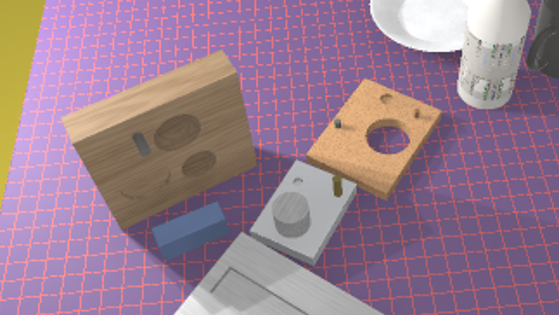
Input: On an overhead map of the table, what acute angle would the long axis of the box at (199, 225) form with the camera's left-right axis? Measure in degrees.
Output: 23
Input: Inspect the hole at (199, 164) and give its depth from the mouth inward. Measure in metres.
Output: 0.016
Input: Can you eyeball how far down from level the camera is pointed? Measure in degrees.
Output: 54
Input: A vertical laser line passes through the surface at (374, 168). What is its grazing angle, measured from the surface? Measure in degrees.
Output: 90
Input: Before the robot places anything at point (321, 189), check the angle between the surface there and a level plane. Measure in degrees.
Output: 0
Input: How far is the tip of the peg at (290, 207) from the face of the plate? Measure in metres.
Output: 0.027
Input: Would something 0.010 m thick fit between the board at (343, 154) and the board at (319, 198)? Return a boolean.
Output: False
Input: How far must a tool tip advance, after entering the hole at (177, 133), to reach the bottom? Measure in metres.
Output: 0.023
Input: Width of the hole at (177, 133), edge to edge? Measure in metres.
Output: 0.044
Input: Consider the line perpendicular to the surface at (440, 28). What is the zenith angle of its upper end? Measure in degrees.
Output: 0
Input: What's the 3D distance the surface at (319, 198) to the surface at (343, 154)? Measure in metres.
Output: 0.057
